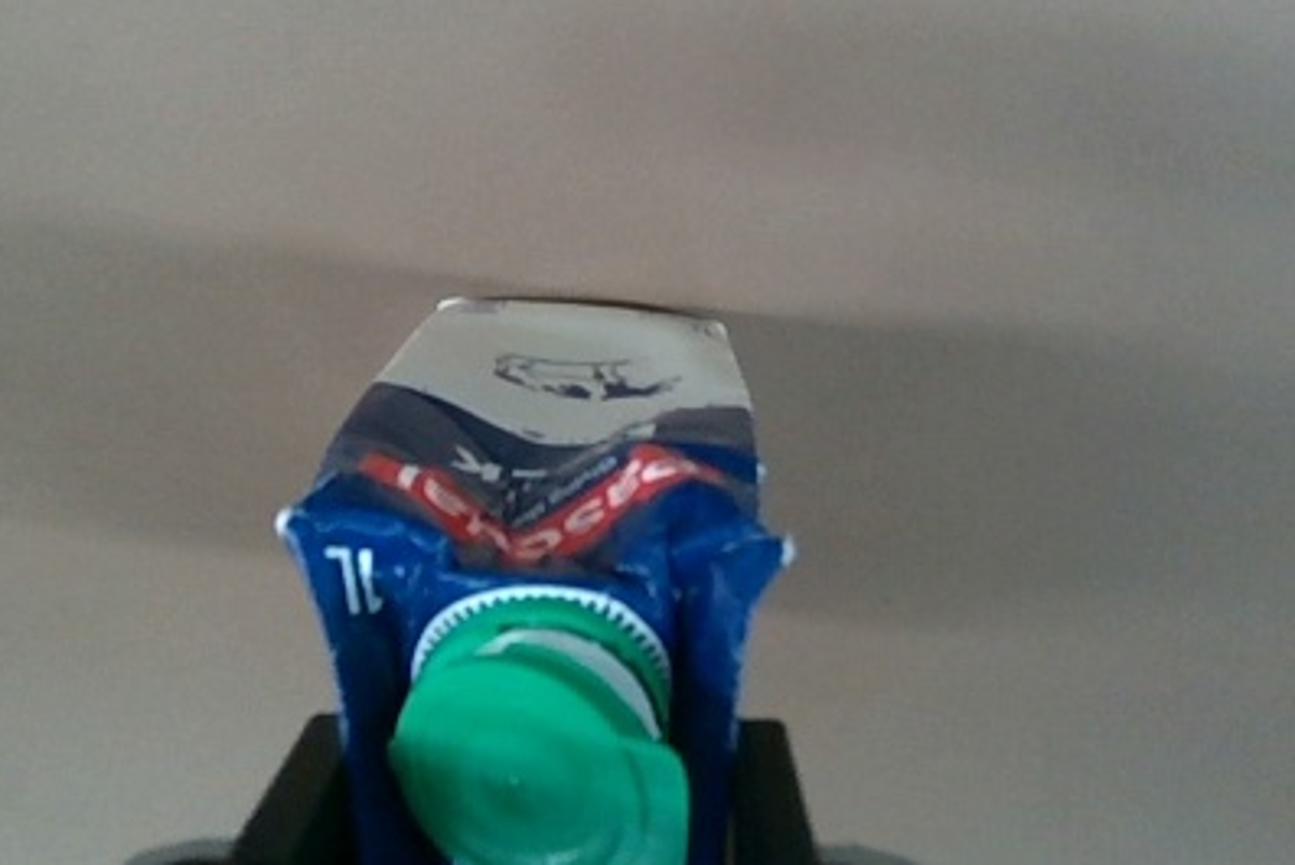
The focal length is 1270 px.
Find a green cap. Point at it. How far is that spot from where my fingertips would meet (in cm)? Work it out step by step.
Where the fingertips would meet: at (554, 791), depth ~ 16.4 cm
Green cap: at (533, 765), depth ~ 14.1 cm
Ahead = object depth - fingertip depth = 14.1 - 16.4 = -2.3 cm
Right of the fingertips ~ -0.1 cm
Down from the fingertips ~ -1.1 cm
Distance = sqrt(ahead**2 + right**2 + down**2) = sqrt((-2.3)**2 + (-0.1)**2 + (-1.1)**2) = 2.6 cm
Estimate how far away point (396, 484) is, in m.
0.17
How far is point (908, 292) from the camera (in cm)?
32.5
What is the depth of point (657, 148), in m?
0.31
